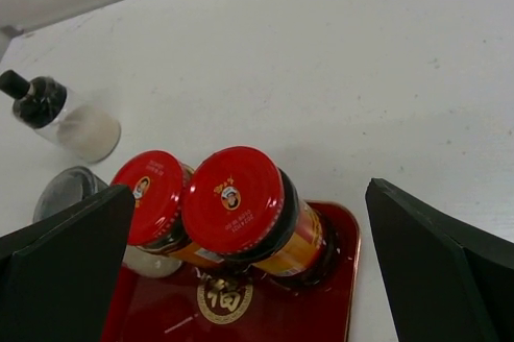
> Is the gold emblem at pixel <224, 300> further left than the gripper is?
Yes
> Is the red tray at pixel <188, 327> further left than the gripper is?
Yes
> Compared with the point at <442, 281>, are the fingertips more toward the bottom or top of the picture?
Top
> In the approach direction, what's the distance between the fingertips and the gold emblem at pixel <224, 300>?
4.0 cm
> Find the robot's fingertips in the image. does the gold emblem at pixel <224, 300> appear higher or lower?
Lower
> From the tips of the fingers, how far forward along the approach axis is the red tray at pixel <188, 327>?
2.3 cm
